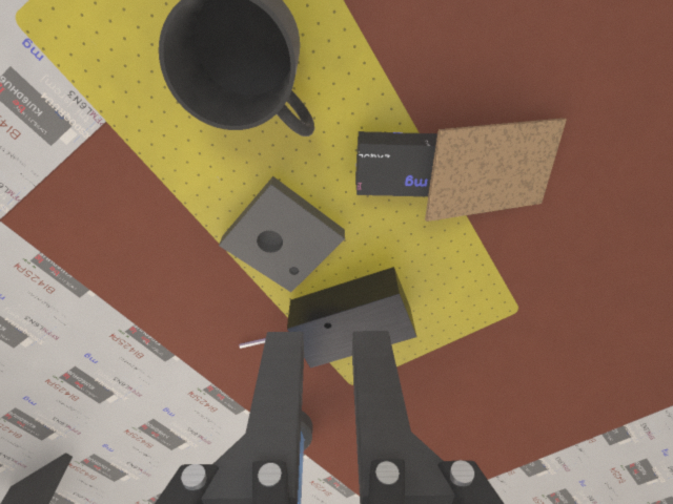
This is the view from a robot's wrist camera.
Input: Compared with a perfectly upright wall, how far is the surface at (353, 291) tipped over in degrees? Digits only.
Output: 0
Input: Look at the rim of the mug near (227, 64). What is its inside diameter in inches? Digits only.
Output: 3.4
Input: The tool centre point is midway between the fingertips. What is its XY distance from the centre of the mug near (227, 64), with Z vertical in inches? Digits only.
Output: 2.9
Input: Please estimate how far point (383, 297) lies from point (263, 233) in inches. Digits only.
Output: 5.5
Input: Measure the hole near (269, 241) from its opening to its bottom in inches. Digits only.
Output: 0.6
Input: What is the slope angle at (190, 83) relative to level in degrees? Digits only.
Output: 89
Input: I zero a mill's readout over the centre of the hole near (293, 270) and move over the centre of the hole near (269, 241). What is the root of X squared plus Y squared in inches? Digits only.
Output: 1.7
